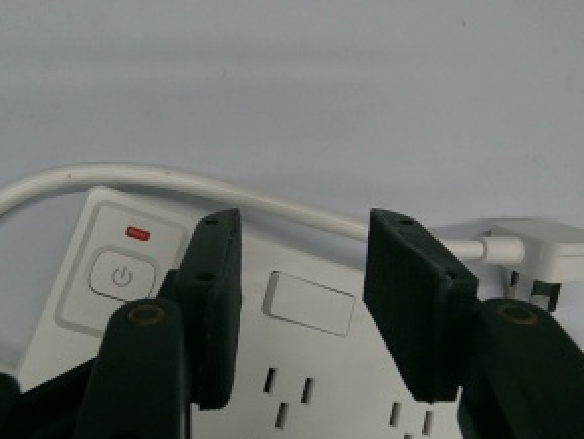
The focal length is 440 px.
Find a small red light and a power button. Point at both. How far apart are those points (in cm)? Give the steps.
Small red light: pixel (136, 233), depth ~ 13.1 cm
Power button: pixel (122, 272), depth ~ 12.8 cm
Difference in the image plane ~ 1.2 cm
Depth difference = 13.1 - 12.8 = 0.3 cm
Distance = sqrt(difference in the image plane**2 + depth difference**2) = sqrt(1.2**2 + 0.3**2) = 1.2 cm
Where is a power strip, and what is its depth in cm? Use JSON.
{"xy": [324, 421], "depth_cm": 13.8}
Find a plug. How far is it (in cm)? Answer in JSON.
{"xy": [570, 253], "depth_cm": 16.0}
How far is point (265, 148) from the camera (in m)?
0.175
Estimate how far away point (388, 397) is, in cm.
14.4
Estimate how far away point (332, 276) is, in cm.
14.6
